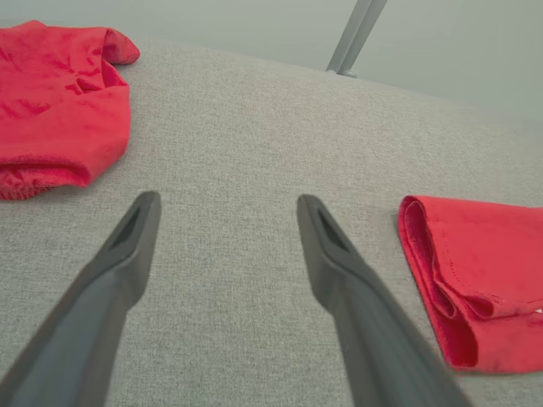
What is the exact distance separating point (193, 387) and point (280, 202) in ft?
0.475

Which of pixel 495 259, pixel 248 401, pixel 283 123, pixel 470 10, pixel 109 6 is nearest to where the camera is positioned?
pixel 248 401

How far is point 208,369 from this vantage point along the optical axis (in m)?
0.189

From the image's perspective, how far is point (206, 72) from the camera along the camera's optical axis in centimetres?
37.2

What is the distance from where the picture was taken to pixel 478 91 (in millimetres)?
932

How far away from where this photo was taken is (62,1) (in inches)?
23.24

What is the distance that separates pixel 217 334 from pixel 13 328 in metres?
0.112

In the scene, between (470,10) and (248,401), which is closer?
(248,401)

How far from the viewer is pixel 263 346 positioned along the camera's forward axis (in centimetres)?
20.6

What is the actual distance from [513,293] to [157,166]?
0.277 metres

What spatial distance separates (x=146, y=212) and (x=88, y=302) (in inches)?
1.21

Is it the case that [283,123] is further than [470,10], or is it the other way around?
[470,10]

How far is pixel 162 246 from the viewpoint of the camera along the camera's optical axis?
21.7 centimetres

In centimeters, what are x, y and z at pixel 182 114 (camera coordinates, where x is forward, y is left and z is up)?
(30.4, 8.2, 8.3)

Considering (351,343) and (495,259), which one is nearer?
(351,343)

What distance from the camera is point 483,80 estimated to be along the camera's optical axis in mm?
908

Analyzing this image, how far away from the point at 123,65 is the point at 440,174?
0.345 metres

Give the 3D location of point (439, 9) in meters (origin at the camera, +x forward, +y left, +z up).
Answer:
(0.755, -0.354, 0.412)

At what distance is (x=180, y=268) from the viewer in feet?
0.701

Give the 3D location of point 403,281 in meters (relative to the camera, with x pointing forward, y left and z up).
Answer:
(0.268, -0.095, -0.057)

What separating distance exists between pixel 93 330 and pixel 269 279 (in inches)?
6.84

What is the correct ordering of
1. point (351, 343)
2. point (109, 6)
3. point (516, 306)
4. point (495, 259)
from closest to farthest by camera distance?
point (351, 343)
point (516, 306)
point (495, 259)
point (109, 6)

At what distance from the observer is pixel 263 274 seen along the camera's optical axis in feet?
0.760
